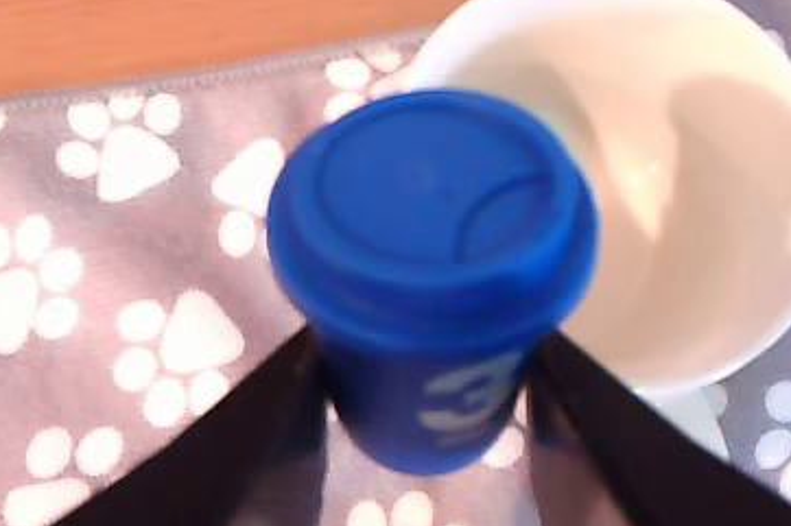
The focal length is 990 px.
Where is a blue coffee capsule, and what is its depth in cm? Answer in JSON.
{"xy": [431, 221], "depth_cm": 9.3}
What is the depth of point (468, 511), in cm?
24.2
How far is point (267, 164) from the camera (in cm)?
26.7
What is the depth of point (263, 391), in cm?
10.9
